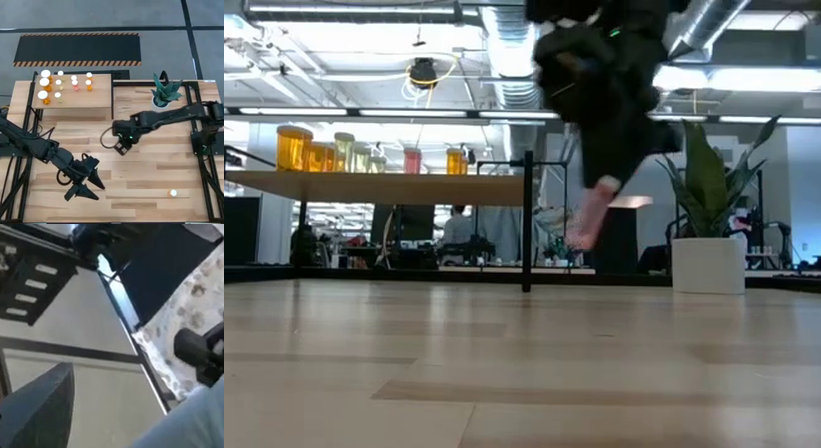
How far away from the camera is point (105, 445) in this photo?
157.4 cm

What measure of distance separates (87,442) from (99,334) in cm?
77.0

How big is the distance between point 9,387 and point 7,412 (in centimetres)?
36.6

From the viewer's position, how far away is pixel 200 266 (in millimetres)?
2164

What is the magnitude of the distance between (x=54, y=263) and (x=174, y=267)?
173.9cm

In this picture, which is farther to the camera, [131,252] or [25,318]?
[131,252]

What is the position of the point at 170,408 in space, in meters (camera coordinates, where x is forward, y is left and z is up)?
(2.084, -0.346, -0.425)

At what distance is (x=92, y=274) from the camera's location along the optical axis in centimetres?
262.5

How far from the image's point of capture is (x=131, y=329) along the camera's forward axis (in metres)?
2.44

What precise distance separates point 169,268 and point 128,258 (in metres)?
0.41

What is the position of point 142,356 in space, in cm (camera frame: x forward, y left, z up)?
(228.1, -19.8, -13.1)

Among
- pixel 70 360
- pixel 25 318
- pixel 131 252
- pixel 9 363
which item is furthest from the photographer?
pixel 131 252

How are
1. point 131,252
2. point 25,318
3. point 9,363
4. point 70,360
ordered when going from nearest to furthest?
point 25,318 < point 9,363 < point 70,360 < point 131,252

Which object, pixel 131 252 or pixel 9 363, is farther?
pixel 131 252

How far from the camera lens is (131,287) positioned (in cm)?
258.9

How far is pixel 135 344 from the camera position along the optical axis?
7.640 ft

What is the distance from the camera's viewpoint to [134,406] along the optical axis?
1.89 meters

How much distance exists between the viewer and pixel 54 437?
0.09m

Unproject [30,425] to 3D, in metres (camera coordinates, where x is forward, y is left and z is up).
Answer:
(0.071, 0.016, -0.018)

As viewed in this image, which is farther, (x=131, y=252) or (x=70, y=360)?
(x=131, y=252)

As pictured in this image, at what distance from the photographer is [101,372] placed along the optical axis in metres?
1.90

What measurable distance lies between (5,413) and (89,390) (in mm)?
1700

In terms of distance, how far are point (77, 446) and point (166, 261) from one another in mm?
1404
